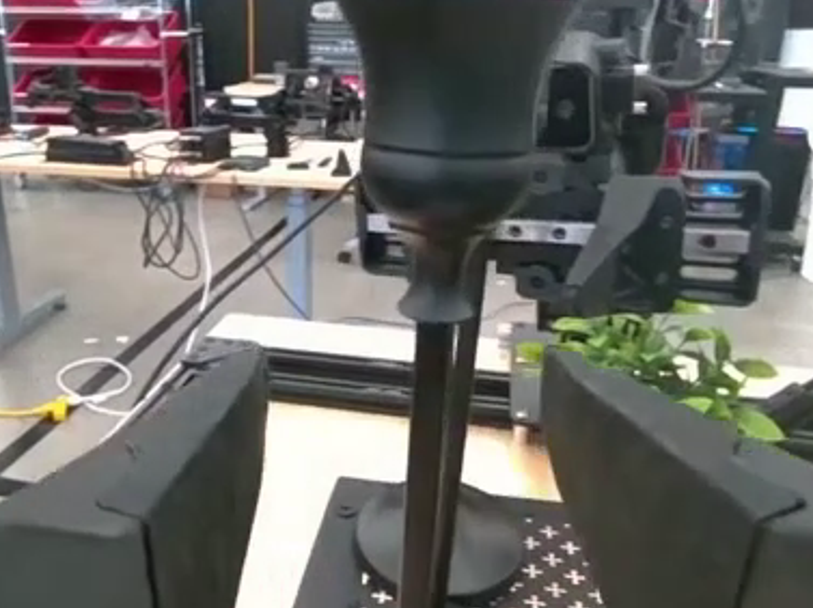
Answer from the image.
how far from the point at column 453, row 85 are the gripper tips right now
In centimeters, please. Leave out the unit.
6.9
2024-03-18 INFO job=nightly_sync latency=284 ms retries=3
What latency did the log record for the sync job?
284 ms
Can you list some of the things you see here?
Black gripper fingers, a black stemmed object, leafy greenery, cables, tables, red bins
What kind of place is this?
A robotics lab or workshop
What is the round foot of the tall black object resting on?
A black mat or panel with white plus signs
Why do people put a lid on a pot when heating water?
To trap heat so it boils faster
